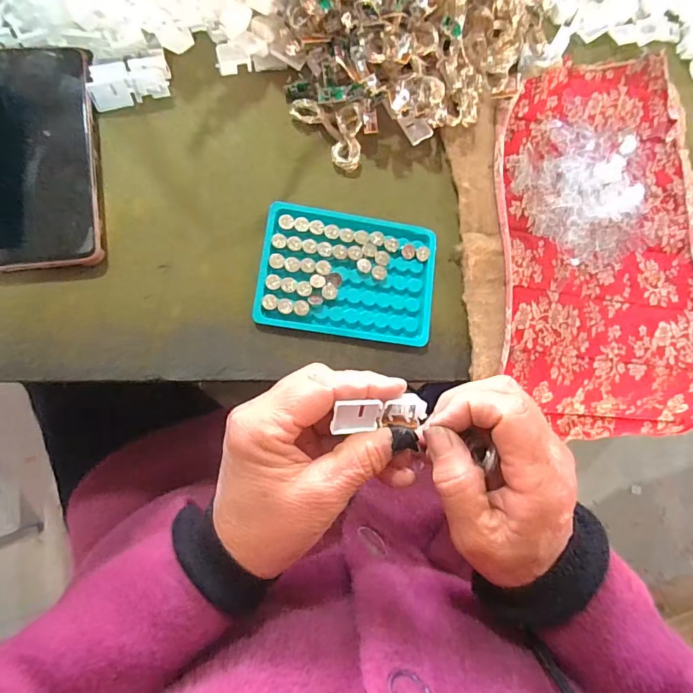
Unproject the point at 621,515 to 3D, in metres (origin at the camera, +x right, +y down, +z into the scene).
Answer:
(0.647, 0.397, 1.047)

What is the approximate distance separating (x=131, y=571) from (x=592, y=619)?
0.808 feet

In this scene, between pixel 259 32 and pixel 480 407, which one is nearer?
pixel 480 407

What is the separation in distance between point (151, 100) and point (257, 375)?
0.228 meters

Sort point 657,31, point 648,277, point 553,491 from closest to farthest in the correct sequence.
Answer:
point 553,491
point 648,277
point 657,31

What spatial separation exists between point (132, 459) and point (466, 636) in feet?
1.039

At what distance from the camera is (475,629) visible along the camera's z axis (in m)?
0.274

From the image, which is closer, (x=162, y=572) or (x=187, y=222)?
(x=162, y=572)

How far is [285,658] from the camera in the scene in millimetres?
221

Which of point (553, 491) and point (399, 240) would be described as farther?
point (399, 240)

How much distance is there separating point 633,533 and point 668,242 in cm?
94.3

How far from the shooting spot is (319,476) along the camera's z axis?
0.735 ft

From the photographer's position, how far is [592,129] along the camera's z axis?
38.6cm

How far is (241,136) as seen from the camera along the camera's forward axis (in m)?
0.349

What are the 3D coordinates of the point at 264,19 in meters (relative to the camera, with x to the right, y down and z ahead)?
(-0.063, -0.253, 0.343)

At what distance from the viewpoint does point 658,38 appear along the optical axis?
0.423 metres

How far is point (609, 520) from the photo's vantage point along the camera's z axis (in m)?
1.045

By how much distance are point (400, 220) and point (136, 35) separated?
23.8 centimetres

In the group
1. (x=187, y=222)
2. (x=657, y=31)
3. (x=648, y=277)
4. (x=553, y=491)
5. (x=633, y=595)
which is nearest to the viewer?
(x=553, y=491)

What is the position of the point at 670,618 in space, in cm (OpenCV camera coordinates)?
(63.9, 53.6, 87.6)

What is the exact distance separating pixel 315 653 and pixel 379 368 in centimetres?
18.1

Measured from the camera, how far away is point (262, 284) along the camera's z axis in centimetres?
32.4

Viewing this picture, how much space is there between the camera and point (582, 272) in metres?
0.364
